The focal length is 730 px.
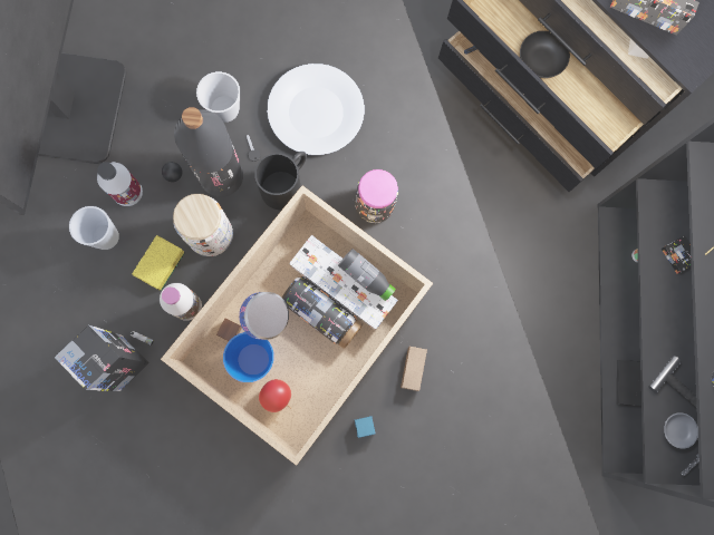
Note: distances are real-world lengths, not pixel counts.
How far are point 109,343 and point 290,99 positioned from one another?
1.997ft

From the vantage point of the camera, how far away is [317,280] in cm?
136.2

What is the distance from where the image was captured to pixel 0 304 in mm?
1408

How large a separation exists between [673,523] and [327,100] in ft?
5.511

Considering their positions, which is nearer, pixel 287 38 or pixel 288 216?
pixel 288 216

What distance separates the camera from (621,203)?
2.316 meters

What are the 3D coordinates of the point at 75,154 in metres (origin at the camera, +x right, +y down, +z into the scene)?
(-0.558, -0.224, 1.455)

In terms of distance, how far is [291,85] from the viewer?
149.4 centimetres

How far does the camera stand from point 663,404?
6.401ft

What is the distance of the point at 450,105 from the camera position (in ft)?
7.959

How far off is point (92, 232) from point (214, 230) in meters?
0.292

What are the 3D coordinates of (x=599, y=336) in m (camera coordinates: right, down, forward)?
(0.773, 0.219, 2.301)

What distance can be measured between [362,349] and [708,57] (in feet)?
3.730

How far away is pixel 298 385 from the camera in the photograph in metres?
1.394

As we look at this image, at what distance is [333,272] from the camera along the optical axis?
53.69 inches

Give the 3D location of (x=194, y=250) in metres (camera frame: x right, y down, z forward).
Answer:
(-0.311, -0.033, 1.402)

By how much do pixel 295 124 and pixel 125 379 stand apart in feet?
1.961

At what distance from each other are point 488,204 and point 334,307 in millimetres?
1144

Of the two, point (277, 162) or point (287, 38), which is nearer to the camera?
point (277, 162)

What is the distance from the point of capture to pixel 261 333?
1.284 m
